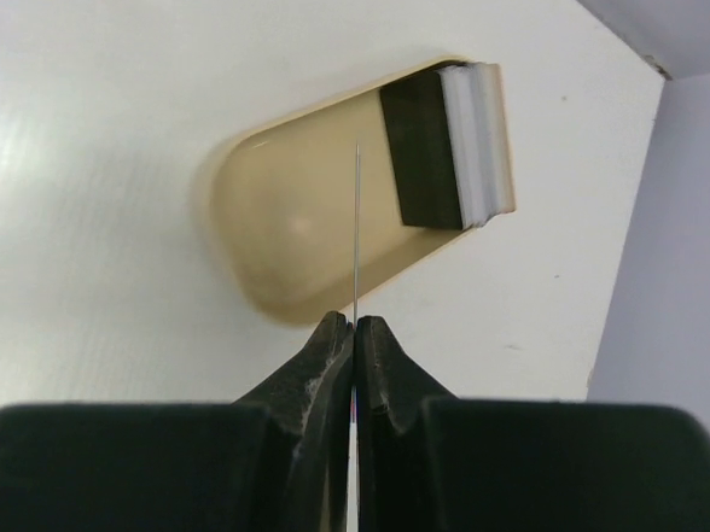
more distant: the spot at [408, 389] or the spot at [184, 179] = the spot at [184, 179]
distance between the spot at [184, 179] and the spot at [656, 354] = 43.8 cm
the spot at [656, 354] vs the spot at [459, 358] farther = the spot at [656, 354]
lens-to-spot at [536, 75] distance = 36.0 cm
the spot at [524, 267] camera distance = 38.3 cm
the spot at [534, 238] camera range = 38.4 cm
